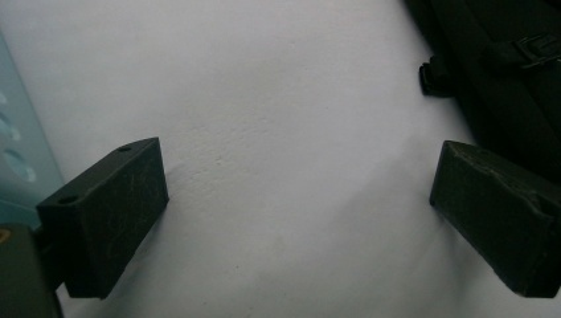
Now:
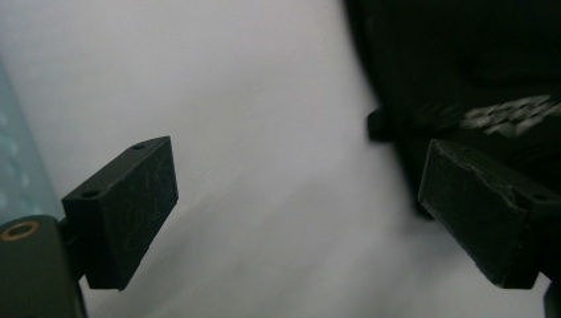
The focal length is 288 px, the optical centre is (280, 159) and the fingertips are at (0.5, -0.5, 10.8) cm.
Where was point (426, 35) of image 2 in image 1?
out of view
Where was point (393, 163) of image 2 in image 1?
[457, 119]
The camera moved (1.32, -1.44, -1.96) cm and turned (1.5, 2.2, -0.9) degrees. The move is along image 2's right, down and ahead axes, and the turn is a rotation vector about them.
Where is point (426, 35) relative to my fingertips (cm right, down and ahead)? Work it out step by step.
In image 1: out of view, so can't triangulate
Depth by eye ≈ 17.3 cm
Right of the camera = (x - centre x) · depth / focal length = (426 - 280) · 17.3 / 288 = 8.8 cm
Down from the camera = (y - centre y) · depth / focal length = (35 - 159) · 17.3 / 288 = -7.4 cm
Offset = (right, down, depth) - fingertips = (8.8, -7.4, 17.3) - (0.5, -0.5, 10.8) = (8.3, -6.9, 6.5) cm
Would the fingertips close on that exact spot? no
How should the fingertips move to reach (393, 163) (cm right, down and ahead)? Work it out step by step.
In image 1: (457, 119)
Lens distortion: small
With the camera's turn undone = (457, 119) rotated by (-1.5, -2.2, 0.9) degrees = (442, 130)
Shift in x = 442 - 393 = 49 px
Pixels from centre = 442 - 280 = 162 px
Depth = (focal length · move right - pixels from centre · move ahead) / shift = (288 · 1.32 - 162 · (-1.96)) / 49 = (380.16 - (-317.52)) / 49 = 697.68 / 49 = 14.2 cm
Right of the camera = (x - centre x) · depth / focal length = (393 - 280) · 14.2 / 288 = 5.6 cm
Down from the camera = (y - centre y) · depth / focal length = (163 - 159) · 14.2 / 288 = 0.2 cm
Offset = (right, down, depth) - fingertips = (5.6, 0.2, 14.2) - (0.5, -0.5, 10.8) = (5.1, 0.7, 3.4) cm
Would the fingertips close on that exact spot? no
